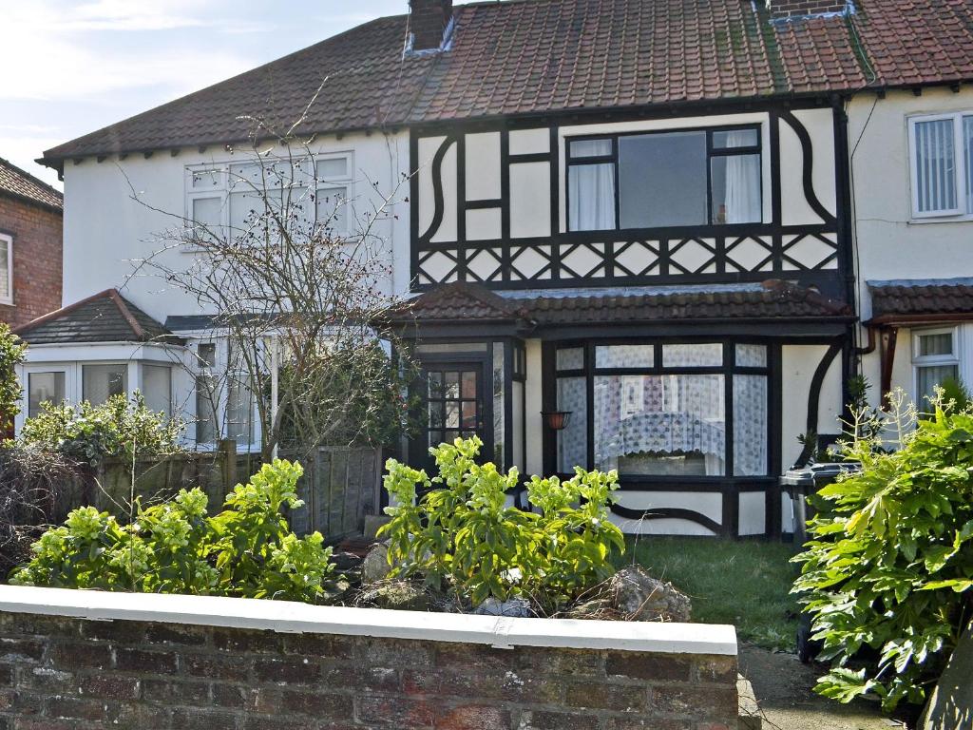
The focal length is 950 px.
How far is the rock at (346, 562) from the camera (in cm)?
684.0
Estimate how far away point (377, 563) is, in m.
5.457
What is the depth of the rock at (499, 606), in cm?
417.6
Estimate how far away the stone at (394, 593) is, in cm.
435.9
